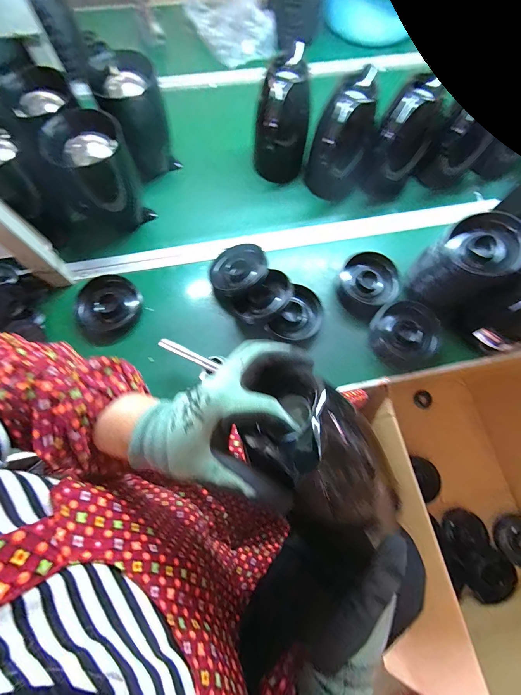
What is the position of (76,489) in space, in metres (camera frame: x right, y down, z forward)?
(-0.148, 0.114, 0.231)

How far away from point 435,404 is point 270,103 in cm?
107.4

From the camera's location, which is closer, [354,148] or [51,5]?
[354,148]

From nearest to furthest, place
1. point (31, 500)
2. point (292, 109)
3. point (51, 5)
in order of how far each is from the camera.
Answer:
point (31, 500) < point (292, 109) < point (51, 5)

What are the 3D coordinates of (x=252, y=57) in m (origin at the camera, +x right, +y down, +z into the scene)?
(-0.023, -0.832, 0.828)

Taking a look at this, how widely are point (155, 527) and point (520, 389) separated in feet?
3.636

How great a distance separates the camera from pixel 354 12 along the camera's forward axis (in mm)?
802

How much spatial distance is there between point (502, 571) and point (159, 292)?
111.9 centimetres

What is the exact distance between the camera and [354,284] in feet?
2.006

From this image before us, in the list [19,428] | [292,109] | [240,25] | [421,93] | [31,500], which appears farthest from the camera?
[240,25]

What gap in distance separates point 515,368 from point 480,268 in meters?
0.624

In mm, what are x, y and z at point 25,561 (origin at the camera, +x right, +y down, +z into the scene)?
(-141, 128, 173)

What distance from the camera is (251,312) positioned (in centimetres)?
57.3

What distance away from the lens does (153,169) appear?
646mm

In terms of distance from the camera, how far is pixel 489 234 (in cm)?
48.6

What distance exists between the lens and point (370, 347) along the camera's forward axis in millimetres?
601

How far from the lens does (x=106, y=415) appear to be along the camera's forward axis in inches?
9.97

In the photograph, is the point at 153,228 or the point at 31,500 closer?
the point at 31,500

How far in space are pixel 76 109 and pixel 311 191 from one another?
493mm

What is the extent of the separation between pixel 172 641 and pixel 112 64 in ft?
2.860

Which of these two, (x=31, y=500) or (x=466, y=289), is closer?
(x=31, y=500)

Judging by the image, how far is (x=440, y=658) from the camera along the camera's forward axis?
507mm

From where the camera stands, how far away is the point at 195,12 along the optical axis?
33.66 inches
